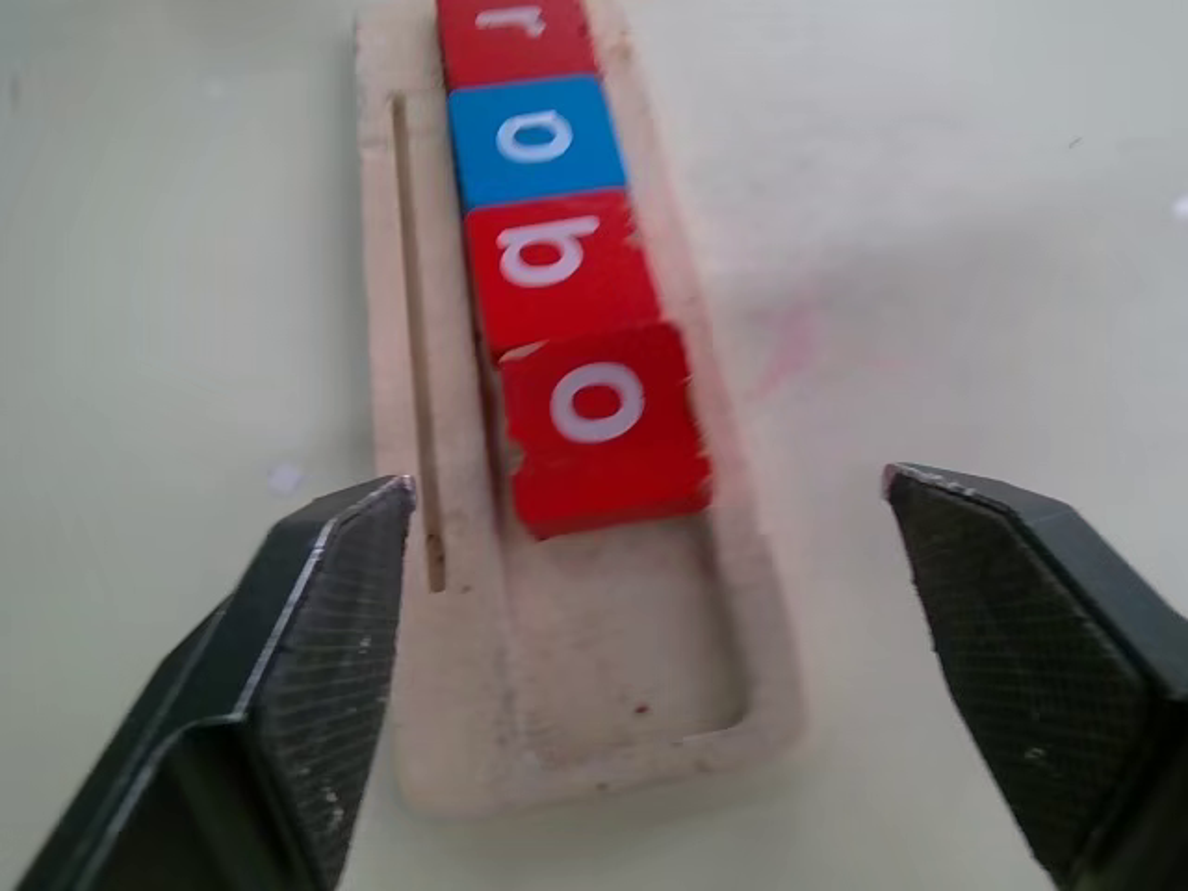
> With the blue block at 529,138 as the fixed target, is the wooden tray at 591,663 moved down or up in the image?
Up.
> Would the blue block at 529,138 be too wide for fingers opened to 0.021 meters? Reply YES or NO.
YES.
